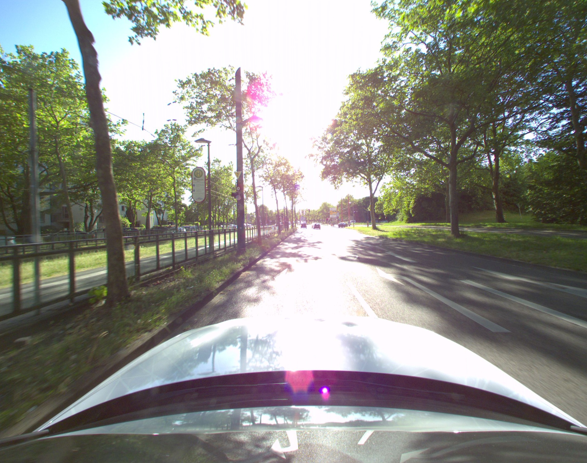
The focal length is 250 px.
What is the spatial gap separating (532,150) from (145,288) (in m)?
34.0

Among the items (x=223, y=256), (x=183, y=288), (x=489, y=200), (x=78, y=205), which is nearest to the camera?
(x=183, y=288)

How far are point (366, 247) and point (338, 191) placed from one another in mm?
26541

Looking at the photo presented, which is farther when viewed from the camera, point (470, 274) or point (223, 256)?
point (223, 256)

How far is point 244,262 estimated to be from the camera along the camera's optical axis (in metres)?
8.48

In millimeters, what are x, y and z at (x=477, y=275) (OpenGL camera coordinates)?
(5187, -1207, -6782)

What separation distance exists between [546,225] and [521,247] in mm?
11314

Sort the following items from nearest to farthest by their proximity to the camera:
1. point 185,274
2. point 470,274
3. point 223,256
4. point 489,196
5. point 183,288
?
point 183,288 → point 185,274 → point 470,274 → point 223,256 → point 489,196

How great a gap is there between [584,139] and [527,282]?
60.9 feet

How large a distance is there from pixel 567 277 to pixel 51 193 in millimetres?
33290

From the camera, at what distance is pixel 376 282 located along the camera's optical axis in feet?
20.6

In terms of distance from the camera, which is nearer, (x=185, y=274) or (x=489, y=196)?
(x=185, y=274)

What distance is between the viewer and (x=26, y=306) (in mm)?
3732

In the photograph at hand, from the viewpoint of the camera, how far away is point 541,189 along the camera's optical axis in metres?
18.1

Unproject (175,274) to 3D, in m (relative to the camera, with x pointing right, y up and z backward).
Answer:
(-3.00, -1.07, -6.41)

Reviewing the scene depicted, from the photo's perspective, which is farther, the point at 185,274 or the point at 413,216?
the point at 413,216

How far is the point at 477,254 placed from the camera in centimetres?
1000

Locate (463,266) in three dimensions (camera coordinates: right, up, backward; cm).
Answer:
(576, -115, -815)

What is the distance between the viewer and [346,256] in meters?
11.0

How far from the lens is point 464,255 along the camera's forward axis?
10.5 metres

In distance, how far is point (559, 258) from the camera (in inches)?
291

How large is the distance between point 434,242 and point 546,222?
45.1 ft

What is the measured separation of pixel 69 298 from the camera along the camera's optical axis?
3824 mm
